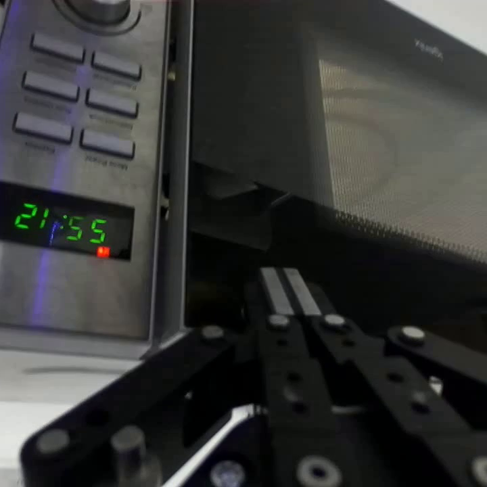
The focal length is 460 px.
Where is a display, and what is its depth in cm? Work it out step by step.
Pixel: (60, 223)
Opposite edges: (56, 249), (66, 194)
Span in the image = sqrt((66 - 56)**2 + (249 - 194)**2) = 56 px
True span ~ 2.3 cm
Depth = focal length * true span / span in the image = 460 * 2.3 / 56 = 18.9 cm
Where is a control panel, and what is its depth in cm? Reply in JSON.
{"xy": [73, 291], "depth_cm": 17.3}
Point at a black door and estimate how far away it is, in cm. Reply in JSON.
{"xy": [249, 122], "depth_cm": 21.0}
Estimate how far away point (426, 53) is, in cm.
30.3
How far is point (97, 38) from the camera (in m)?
0.219
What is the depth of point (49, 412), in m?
0.437
